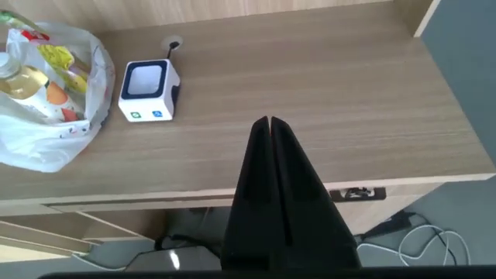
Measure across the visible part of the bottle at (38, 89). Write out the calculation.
Physical size ≈ 6.3 cm
Opposite edges: (26, 107), (47, 77)
Apparent size = √((47 - 26)² + (107 - 77)²) = 37 px
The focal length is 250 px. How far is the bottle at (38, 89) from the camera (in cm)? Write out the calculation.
Depth = focal length · physical size / apparent size = 250 · 6.3 / 37 = 42.6 cm
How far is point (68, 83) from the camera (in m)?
0.497
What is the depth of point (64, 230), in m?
0.930
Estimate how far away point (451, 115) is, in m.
0.457
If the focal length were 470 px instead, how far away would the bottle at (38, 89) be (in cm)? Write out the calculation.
Depth = focal length · physical size / apparent size = 470 · 6.3 / 37 = 80.0 cm
